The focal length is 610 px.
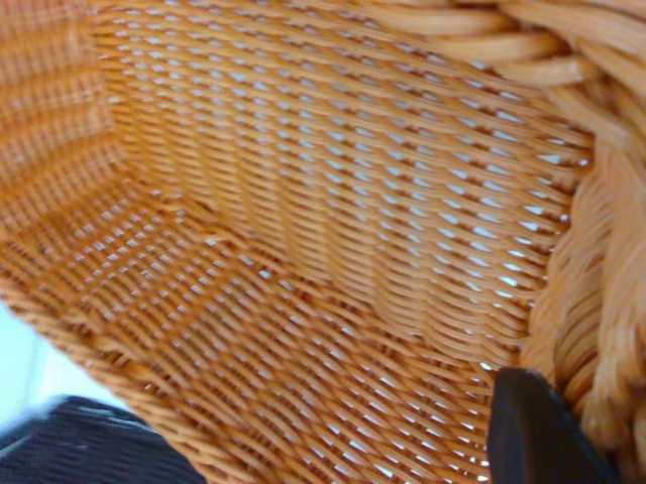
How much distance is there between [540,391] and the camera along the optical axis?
0.113 metres

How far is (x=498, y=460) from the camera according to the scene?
116 millimetres

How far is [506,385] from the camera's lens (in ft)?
0.385

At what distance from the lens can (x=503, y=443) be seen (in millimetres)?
112
